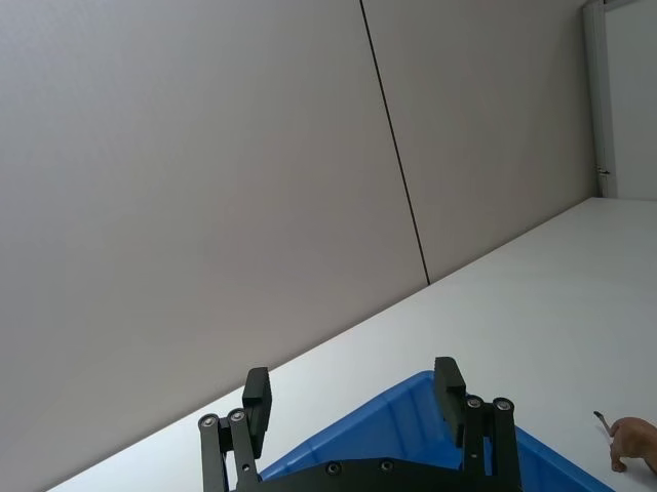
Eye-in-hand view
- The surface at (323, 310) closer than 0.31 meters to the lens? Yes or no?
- No
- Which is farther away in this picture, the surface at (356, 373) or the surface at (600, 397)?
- The surface at (356, 373)
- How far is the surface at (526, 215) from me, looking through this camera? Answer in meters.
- 0.743 meters
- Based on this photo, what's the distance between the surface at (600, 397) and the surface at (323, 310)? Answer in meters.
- 0.345 meters
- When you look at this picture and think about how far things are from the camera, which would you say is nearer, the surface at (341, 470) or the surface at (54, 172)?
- The surface at (341, 470)
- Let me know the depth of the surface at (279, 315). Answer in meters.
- 0.564 meters
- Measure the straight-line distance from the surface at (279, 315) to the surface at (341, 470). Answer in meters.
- 0.440 meters
